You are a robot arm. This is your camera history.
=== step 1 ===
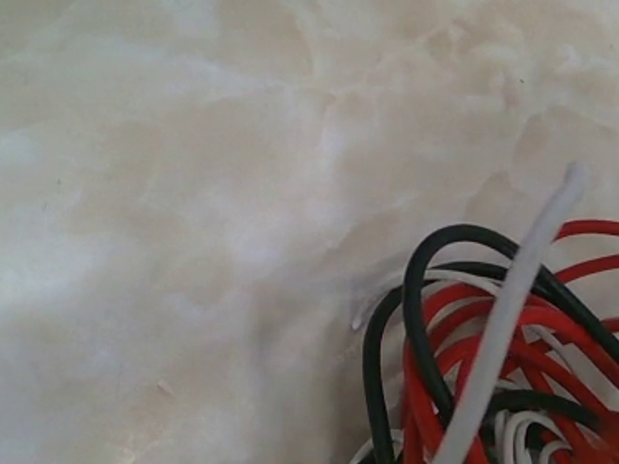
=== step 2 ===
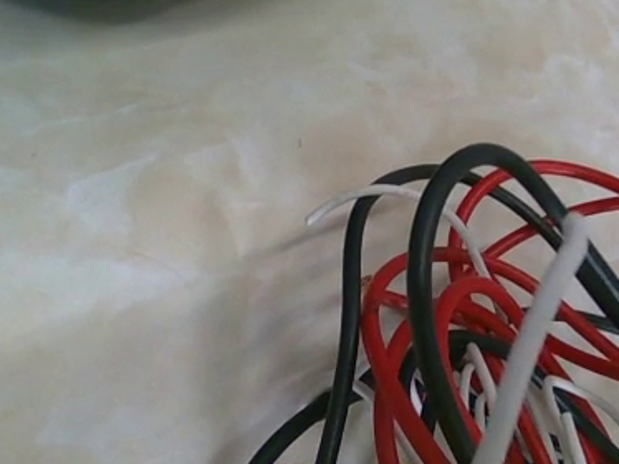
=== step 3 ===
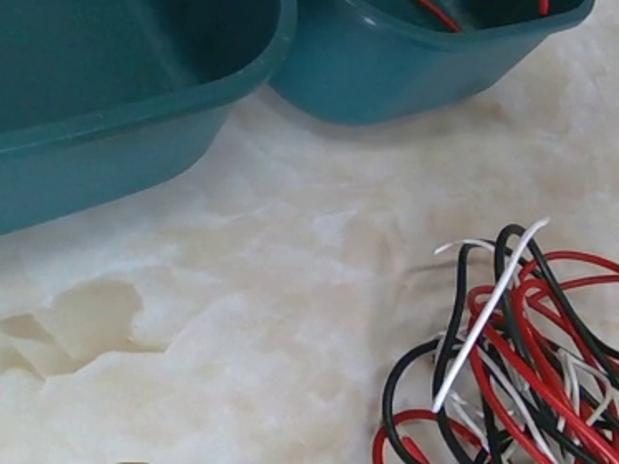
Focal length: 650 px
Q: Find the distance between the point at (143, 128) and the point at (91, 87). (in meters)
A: Roughly 0.083 metres.
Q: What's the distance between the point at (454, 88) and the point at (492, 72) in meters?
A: Roughly 0.023 metres.
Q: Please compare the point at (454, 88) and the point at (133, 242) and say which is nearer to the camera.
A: The point at (133, 242).
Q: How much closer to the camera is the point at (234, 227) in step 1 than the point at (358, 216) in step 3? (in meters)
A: 0.124 metres.
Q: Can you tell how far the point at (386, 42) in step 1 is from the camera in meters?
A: Roughly 0.163 metres.
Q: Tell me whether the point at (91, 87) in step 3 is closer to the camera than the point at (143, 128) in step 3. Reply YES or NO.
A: NO.
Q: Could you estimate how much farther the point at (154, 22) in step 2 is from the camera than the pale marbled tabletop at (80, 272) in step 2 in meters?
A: Roughly 0.028 metres.
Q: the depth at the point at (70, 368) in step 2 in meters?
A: Roughly 0.121 metres.
